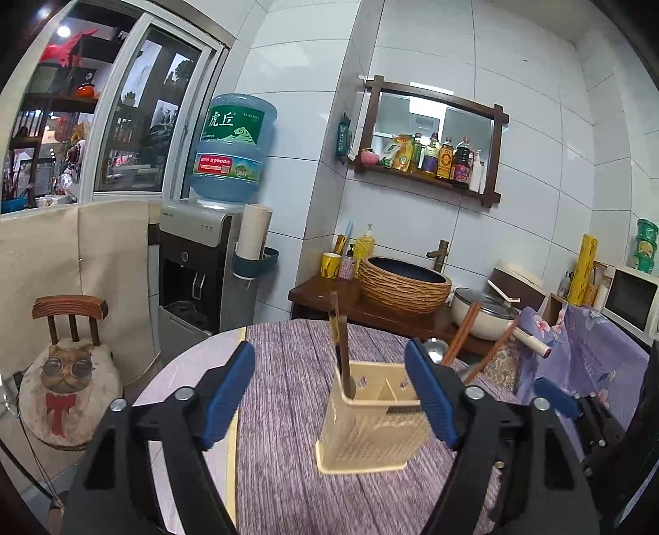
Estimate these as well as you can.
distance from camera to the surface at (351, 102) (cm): 95.1
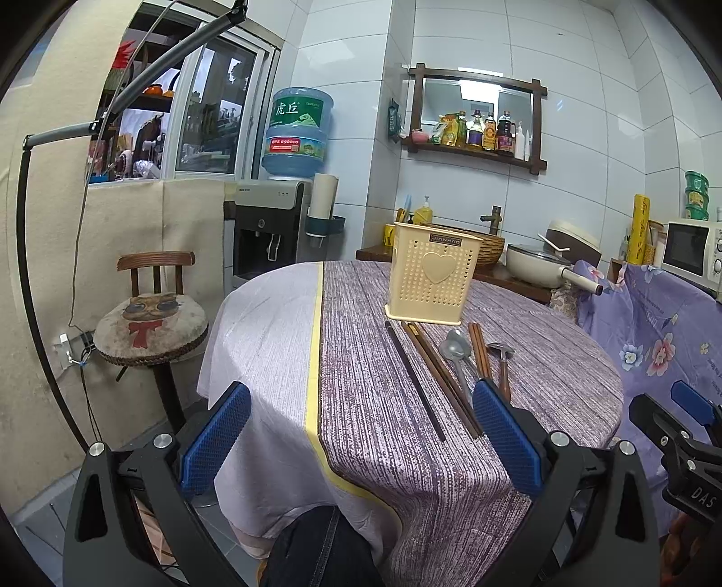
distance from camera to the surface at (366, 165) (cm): 105.6
